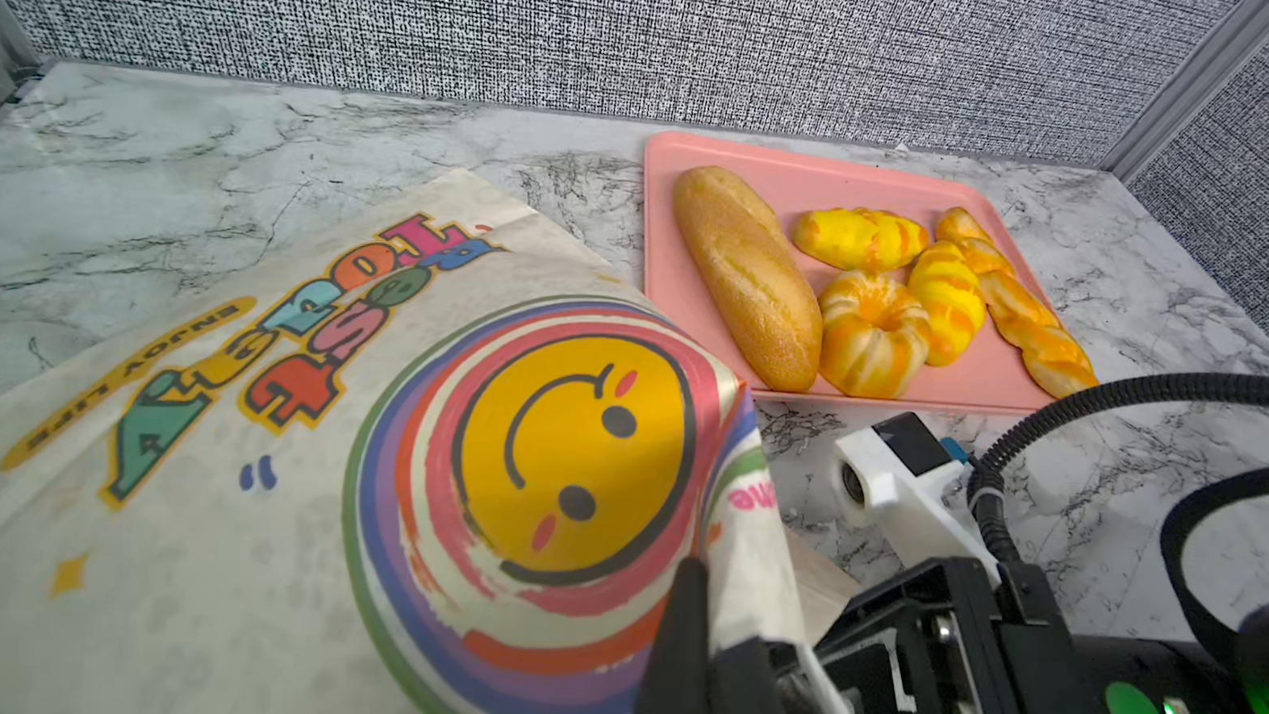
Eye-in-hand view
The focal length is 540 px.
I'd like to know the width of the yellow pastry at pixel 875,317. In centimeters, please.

8

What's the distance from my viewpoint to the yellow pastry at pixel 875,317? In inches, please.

16

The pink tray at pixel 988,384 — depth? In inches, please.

17

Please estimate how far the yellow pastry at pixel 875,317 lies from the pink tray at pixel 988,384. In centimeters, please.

12

